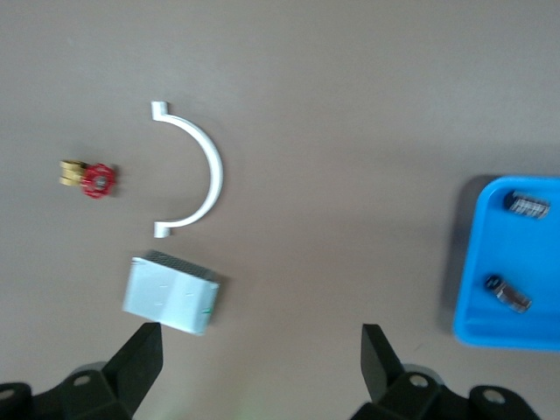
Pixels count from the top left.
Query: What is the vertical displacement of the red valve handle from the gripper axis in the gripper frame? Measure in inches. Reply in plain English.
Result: I'd say 3.1 inches up.
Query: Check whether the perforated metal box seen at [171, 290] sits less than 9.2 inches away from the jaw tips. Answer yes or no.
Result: No
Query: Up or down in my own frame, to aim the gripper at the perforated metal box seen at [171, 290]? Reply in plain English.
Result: Shift down.
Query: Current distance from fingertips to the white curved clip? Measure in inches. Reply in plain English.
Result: 15.1 inches in a straight line.
